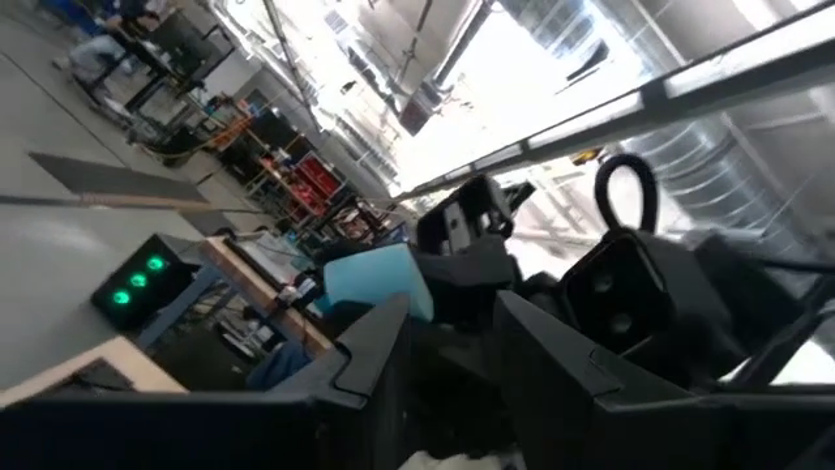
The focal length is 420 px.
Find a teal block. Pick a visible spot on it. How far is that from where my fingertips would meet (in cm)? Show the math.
Where the fingertips would meet: at (459, 312), depth ≈ 11.0 cm
Teal block: at (372, 282), depth ≈ 14.1 cm
Ahead = object depth − fingertip depth = 14.1 − 11.0 = 3.1 cm
Right of the fingertips ≈ -2.6 cm
Down from the fingertips ≈ -0.5 cm
Straight-line distance = √(ahead² + right² + down²) = √(3.1² + (-2.6)² + (-0.5)²) = 4.1 cm
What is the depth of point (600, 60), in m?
2.521
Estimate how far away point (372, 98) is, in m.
5.374
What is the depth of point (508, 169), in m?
3.413
